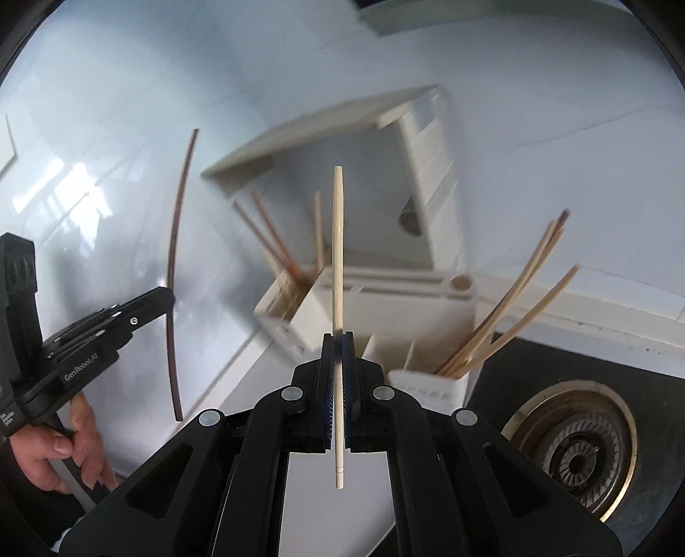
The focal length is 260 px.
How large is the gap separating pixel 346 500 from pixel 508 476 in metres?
0.262

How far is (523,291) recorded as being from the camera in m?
0.321

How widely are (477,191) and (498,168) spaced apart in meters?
0.043

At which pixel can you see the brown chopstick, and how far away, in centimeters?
[173,240], 30.1 centimeters

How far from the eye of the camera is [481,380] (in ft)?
0.922

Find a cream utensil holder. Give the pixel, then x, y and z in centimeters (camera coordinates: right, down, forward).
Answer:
[407,309], at (5.4, 2.4, 22.1)

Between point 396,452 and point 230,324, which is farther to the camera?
point 230,324

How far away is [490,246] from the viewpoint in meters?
0.313

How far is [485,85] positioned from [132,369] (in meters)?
0.525

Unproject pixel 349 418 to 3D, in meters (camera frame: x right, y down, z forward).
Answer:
(0.001, 0.042, 0.074)

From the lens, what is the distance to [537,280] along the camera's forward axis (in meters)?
0.299

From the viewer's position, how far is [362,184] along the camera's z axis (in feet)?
1.170

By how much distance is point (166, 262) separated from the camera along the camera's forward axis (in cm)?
29.5

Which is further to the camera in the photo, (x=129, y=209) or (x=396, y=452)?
(x=129, y=209)

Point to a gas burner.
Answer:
(574, 454)

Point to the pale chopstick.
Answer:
(338, 240)

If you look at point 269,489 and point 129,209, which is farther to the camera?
point 129,209

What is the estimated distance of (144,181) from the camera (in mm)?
248

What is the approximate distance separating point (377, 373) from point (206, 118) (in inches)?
16.42

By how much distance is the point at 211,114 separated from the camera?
0.306 metres

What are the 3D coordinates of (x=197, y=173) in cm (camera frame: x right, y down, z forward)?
(-21.5, -15.7, 31.3)
